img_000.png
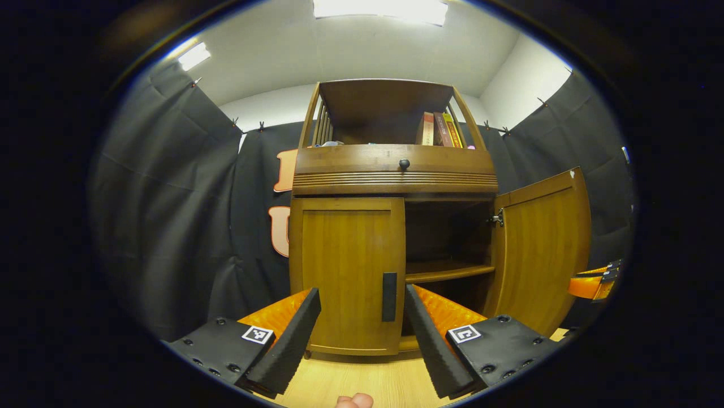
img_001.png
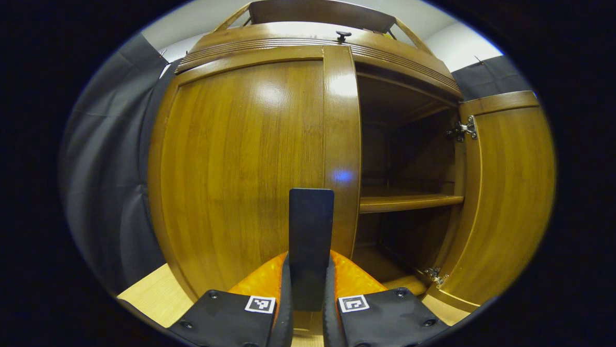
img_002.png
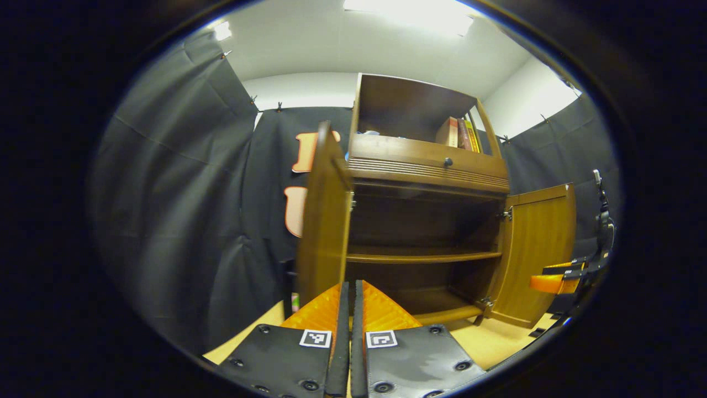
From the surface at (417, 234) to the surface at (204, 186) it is 106.6 centimeters.
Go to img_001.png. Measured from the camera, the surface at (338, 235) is 15.4 centimeters away.
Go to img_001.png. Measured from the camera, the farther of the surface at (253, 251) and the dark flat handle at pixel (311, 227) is the surface at (253, 251).
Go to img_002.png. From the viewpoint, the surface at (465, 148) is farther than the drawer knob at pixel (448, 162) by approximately 17.8 centimeters.
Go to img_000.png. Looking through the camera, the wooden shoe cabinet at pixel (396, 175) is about 44.6 centimeters away.
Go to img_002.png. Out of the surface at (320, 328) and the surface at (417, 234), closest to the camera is the surface at (320, 328).
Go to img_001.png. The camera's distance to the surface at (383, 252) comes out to 50.1 centimeters.
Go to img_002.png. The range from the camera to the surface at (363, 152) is 49.3 centimeters.
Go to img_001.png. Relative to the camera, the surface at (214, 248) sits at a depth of 17.3 centimeters.
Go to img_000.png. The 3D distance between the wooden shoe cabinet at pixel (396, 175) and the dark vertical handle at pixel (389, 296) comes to 33.1 centimeters.
